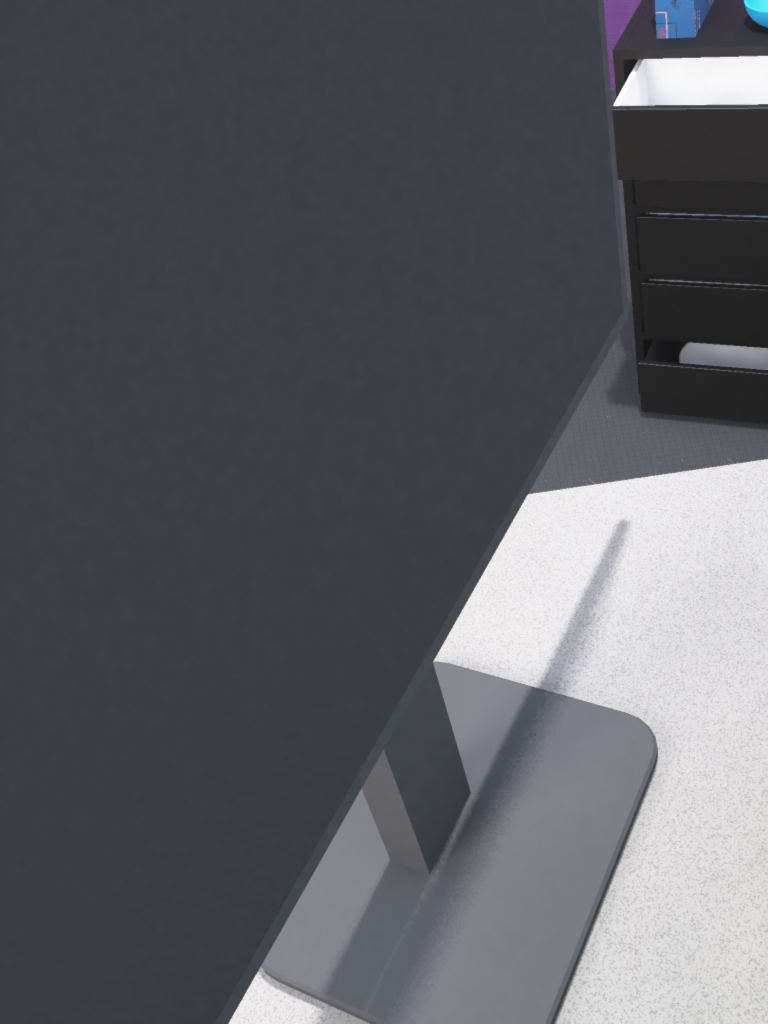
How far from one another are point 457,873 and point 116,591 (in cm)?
35.8

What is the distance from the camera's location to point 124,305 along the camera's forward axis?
329 mm

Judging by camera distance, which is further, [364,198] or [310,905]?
[310,905]

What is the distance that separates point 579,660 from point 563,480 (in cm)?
147.5

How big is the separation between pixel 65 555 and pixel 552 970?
0.384m

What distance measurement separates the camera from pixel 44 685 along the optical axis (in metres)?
0.330

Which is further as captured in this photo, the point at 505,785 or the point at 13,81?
the point at 505,785

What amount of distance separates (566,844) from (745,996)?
0.116m

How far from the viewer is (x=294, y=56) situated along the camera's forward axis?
37.6cm

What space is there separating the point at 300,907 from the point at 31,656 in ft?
1.216

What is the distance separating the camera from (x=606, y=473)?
2.178 meters

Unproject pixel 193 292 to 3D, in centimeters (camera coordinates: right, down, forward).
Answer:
(-5.8, -6.7, 35.5)

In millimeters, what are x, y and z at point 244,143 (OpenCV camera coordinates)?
(-43, -114, 363)

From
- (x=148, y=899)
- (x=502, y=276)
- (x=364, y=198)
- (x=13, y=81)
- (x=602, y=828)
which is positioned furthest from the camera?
(x=602, y=828)

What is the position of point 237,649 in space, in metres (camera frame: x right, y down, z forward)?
(-0.052, 0.049, 0.413)

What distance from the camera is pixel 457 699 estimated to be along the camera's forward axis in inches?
28.44

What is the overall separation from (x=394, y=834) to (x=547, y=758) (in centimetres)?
10.8

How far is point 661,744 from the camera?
0.681 metres

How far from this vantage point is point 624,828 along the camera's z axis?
638 mm

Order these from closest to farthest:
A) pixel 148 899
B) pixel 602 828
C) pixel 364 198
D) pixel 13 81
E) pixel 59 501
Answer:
pixel 13 81, pixel 59 501, pixel 148 899, pixel 364 198, pixel 602 828

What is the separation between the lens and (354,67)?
1.338 ft

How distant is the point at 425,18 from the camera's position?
44.4 cm
